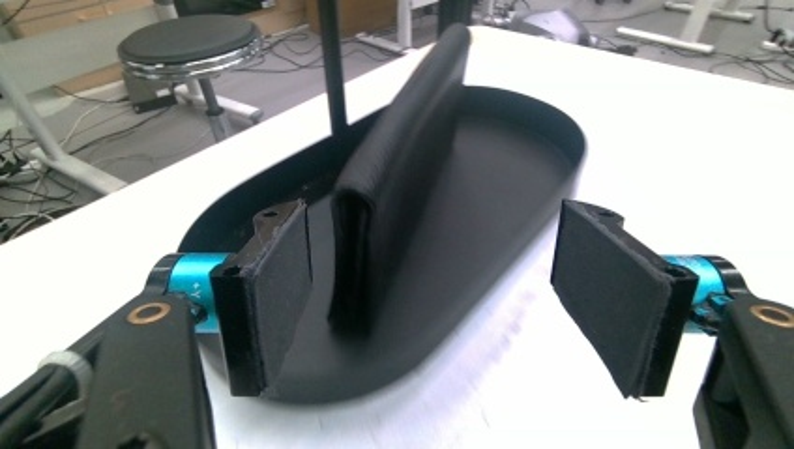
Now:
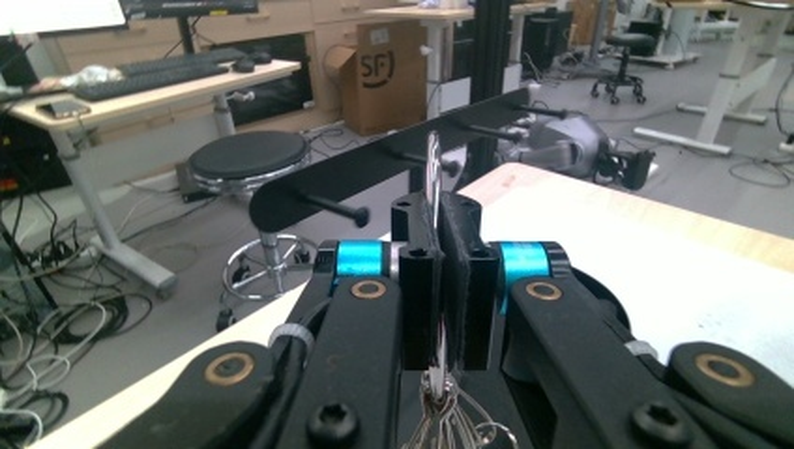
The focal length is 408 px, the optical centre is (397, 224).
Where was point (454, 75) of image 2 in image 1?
out of view
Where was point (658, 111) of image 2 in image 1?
[644, 10]
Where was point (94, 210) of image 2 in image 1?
[28, 119]
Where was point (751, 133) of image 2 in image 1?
[737, 32]
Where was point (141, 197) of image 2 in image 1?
[86, 108]
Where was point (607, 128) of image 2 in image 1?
[590, 26]
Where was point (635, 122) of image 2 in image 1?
[620, 22]
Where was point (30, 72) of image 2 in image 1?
out of view
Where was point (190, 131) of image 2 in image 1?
[128, 26]
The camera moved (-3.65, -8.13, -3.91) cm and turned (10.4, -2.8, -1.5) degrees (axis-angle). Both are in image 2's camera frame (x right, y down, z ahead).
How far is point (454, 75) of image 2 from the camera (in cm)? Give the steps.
In image 1: out of view, so can't triangulate
Depth by eye ≈ 221.2 cm
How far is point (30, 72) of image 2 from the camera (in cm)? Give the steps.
In image 1: out of view, so can't triangulate
Depth by eye ≈ 121.2 cm
